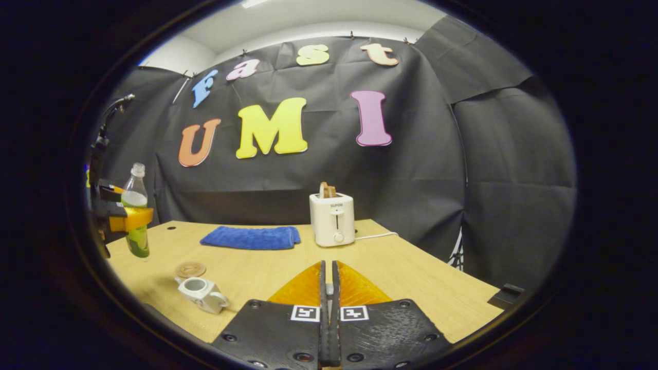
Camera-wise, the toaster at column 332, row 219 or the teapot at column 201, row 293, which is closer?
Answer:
It looks like the teapot is nearer.
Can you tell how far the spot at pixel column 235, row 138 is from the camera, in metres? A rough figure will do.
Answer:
Looks like 0.71 metres.
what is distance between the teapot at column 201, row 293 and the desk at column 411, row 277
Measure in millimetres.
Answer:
Roughly 397 millimetres in a straight line.
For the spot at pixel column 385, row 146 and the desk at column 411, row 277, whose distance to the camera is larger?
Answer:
the spot at pixel column 385, row 146
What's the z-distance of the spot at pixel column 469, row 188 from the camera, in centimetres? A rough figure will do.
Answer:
59 centimetres or so.
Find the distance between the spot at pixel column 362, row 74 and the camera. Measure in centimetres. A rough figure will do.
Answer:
It's roughly 63 centimetres from the lens.
